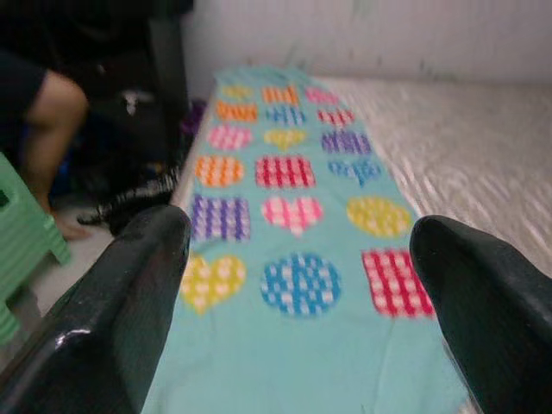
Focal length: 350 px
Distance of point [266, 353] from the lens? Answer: Approx. 466 mm
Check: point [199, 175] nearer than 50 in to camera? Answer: Yes
